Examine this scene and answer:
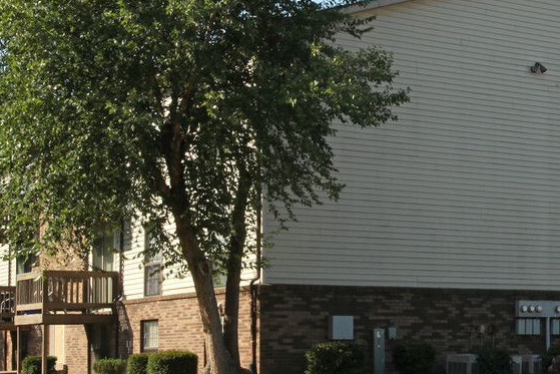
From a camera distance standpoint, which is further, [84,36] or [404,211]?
[404,211]

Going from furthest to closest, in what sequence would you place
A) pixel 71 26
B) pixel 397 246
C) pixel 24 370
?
pixel 24 370, pixel 397 246, pixel 71 26

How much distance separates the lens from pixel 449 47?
26487 mm

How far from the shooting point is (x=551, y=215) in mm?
27417

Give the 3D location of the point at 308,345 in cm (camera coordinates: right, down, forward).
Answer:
(64, 357, 2428)

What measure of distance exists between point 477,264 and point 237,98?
9.85 meters

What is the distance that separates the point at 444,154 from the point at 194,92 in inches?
324

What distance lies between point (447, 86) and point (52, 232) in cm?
1083

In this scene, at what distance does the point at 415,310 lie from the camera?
2555 cm

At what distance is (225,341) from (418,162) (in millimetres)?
6702

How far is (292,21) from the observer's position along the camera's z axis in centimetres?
2033

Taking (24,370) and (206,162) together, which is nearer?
(206,162)

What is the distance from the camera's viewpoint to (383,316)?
25.2m

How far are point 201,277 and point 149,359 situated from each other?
3.21 metres

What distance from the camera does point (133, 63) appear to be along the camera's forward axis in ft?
62.1

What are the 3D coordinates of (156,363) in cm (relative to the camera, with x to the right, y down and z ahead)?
(-263, 378, 2332)

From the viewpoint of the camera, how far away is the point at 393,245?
83.4ft

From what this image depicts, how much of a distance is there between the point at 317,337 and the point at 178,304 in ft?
13.6

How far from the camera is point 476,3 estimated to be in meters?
27.0

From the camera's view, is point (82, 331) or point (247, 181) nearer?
point (247, 181)

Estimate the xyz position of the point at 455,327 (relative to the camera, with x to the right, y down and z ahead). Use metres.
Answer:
(4.29, 3.43, 26.03)

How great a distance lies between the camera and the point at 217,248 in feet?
67.5

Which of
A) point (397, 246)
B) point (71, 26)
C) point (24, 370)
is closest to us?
point (71, 26)
